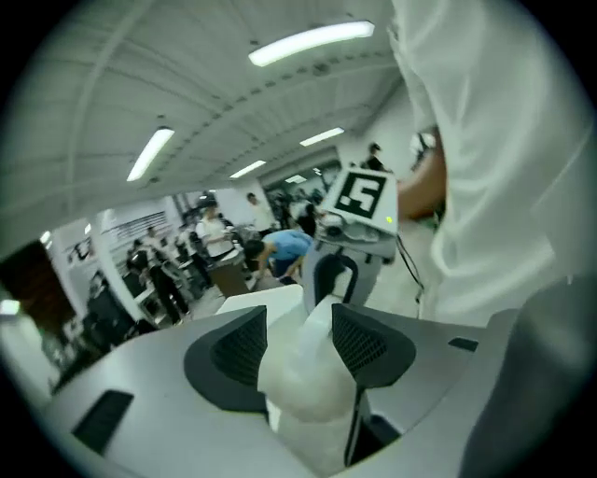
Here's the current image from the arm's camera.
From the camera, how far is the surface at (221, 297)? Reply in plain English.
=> Maybe 7.5 ft.
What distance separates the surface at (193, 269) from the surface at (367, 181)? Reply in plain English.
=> Somewhere around 12.4 ft.
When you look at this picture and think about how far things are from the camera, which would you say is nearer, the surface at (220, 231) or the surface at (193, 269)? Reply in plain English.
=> It's the surface at (220, 231).
